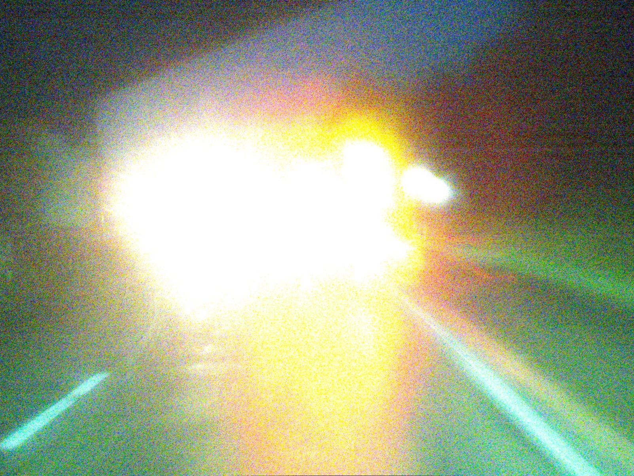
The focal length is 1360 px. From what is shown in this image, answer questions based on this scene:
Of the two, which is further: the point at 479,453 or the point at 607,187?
the point at 607,187

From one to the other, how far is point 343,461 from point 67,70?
100.0 feet

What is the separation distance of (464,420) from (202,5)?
19627mm

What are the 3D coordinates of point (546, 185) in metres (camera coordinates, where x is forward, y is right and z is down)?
(53.83, 9.13, -2.08)

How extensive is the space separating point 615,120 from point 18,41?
687 inches

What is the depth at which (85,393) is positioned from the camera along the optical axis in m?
11.3

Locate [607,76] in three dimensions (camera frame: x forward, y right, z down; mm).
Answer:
(39417, 8474, -4672)

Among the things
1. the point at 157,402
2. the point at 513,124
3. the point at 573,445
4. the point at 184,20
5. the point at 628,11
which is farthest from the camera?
the point at 513,124

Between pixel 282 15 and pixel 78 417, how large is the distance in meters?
19.7

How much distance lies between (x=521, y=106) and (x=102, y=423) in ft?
147

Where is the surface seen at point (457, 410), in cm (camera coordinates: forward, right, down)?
(1015, 105, 128)

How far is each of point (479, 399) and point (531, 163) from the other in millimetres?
44892

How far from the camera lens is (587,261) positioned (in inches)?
1102

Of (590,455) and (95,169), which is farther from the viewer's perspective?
(95,169)

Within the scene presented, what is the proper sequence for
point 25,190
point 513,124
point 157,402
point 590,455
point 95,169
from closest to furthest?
1. point 590,455
2. point 157,402
3. point 95,169
4. point 513,124
5. point 25,190

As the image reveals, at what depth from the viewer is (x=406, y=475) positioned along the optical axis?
7655 millimetres

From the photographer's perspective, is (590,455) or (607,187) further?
(607,187)

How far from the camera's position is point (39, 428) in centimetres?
930

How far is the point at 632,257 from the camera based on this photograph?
27.8 m

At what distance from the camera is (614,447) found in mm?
8439

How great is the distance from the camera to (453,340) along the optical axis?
1572 cm

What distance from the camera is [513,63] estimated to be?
54718 mm

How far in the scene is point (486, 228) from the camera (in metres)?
54.5
